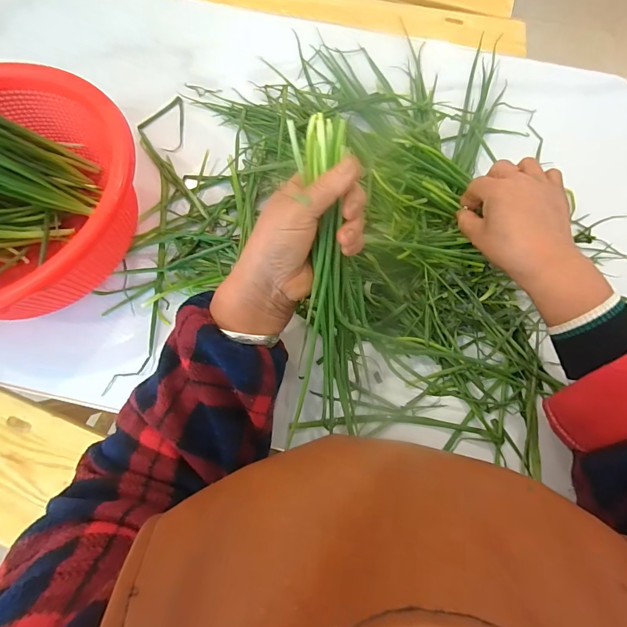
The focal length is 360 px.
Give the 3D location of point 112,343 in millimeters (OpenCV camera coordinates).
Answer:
(-215, 31, 407)

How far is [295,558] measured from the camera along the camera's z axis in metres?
0.206

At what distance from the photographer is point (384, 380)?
385 mm

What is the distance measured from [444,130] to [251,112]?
0.862 ft

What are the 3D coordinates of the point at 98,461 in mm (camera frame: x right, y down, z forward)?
(-174, 119, 313)

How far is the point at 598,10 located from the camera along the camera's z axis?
63.81 inches

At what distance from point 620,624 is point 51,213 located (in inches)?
22.10

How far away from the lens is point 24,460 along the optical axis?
652 millimetres

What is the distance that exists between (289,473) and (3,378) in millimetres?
332

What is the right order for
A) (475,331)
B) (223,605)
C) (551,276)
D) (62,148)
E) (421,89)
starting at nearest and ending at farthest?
(223,605) < (551,276) < (475,331) < (62,148) < (421,89)

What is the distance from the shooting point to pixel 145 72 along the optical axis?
0.507m

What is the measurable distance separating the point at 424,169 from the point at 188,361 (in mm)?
329

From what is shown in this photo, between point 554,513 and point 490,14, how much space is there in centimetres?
123.2

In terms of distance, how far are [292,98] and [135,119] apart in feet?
0.682

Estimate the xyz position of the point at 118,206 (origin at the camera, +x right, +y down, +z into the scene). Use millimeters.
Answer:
(-173, -97, 329)

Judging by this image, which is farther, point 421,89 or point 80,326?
point 421,89

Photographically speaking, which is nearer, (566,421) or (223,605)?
(223,605)

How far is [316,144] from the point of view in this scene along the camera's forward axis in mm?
285

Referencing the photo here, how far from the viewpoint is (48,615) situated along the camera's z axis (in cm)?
20.0

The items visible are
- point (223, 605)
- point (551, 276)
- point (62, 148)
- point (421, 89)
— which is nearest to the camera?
point (223, 605)

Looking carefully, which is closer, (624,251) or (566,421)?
(566,421)

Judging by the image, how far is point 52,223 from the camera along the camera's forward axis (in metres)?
0.414

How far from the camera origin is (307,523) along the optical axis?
0.226 metres
